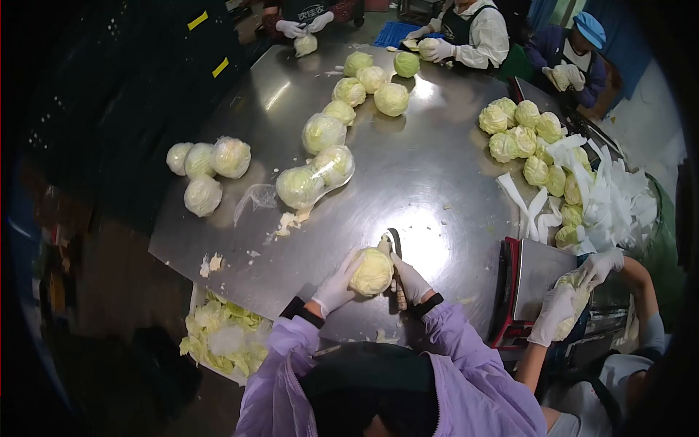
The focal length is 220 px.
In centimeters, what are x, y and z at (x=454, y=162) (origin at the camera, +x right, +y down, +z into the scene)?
(34.1, -17.7, 68.2)

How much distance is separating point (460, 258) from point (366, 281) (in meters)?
0.29

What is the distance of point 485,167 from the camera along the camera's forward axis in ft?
2.25

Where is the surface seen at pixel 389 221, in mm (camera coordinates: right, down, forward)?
(103, 16, 611)

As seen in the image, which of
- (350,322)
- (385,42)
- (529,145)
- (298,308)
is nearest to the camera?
(298,308)

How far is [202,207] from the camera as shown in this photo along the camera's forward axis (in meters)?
0.58

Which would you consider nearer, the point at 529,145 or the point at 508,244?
the point at 508,244

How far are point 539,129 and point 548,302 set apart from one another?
0.67 metres

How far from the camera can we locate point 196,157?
22.47 inches

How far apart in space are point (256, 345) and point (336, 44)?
58.92 inches

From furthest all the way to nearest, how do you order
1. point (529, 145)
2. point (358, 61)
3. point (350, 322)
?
point (358, 61)
point (529, 145)
point (350, 322)

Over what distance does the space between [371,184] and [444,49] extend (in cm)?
77.5

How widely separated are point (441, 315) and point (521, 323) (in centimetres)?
28.4

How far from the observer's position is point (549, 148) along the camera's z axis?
53.3 cm

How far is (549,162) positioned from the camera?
596mm

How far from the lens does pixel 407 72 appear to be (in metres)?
0.77

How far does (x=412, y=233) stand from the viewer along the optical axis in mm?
593

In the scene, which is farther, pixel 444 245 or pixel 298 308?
pixel 444 245

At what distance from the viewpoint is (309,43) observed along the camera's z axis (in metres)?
0.84

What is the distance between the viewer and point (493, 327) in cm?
48.1

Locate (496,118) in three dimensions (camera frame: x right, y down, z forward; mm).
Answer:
(525, -355, 637)

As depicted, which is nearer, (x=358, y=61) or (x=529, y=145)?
(x=529, y=145)

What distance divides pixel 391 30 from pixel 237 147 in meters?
2.69
